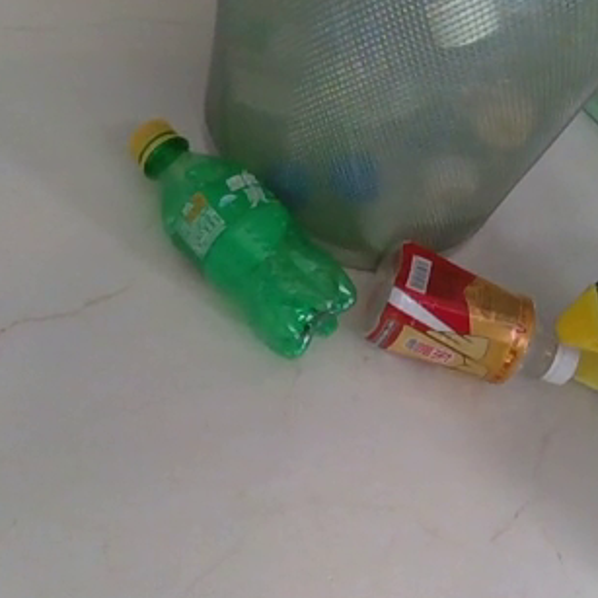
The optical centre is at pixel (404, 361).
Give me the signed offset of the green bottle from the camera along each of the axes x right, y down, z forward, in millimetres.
(-91, -68, 414)
